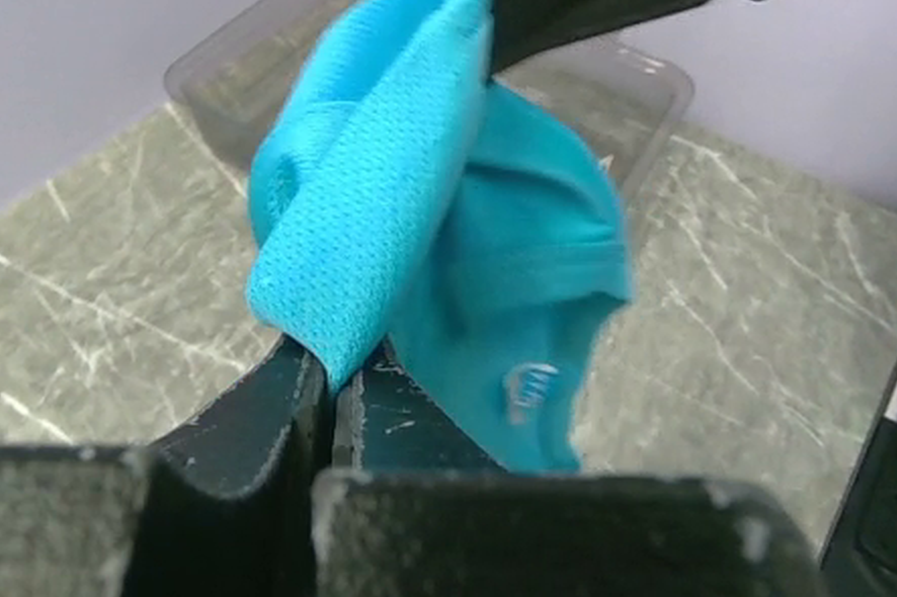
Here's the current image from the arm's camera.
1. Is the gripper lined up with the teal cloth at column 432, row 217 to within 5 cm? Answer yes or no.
Yes.
